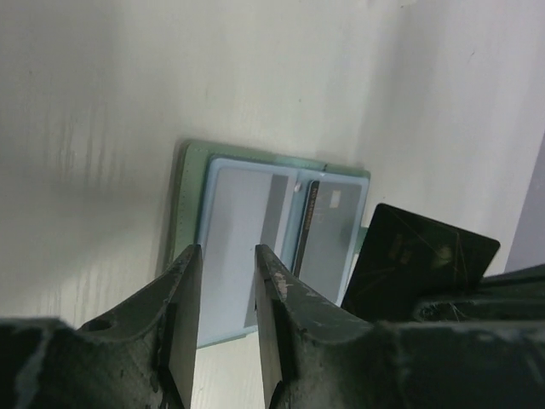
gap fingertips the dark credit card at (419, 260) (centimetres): 10
